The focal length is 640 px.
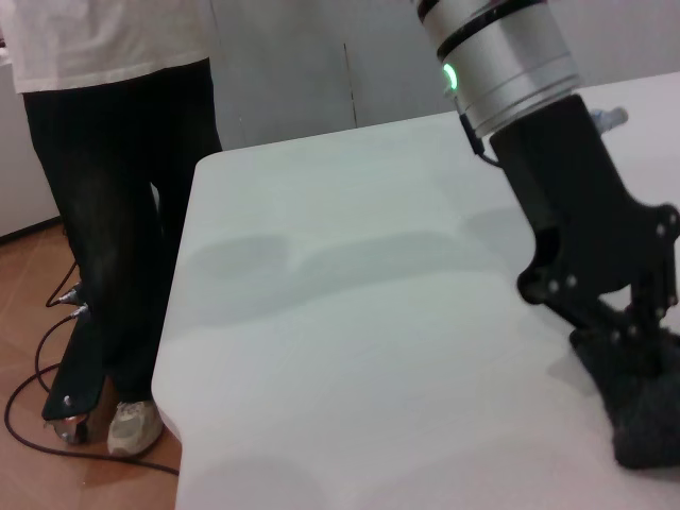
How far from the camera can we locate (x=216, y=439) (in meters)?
0.344

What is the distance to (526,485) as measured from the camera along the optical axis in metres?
0.296

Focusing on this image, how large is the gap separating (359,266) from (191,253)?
0.143 m

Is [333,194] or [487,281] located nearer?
[487,281]

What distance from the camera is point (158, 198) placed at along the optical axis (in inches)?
56.76

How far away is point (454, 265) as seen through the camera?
45.8 centimetres

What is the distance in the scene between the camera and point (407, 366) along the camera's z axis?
0.374m

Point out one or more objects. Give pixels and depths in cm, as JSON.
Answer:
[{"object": "rag", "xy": [648, 420], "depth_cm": 28.3}, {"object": "person", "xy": [117, 159], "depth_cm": 124.2}]

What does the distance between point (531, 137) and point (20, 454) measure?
148.3 cm

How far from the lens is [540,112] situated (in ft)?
0.969

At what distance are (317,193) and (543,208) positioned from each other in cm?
30.8

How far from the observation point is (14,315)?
190.8cm

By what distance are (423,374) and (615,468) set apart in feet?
0.358

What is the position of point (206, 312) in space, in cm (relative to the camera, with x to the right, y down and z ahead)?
(-9.7, 3.8, 44.5)

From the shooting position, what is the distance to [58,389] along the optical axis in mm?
1459

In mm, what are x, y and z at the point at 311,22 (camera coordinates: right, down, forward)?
(-104, -683, 1883)

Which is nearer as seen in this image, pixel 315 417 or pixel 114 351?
pixel 315 417

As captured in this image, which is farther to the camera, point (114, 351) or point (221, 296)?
point (114, 351)
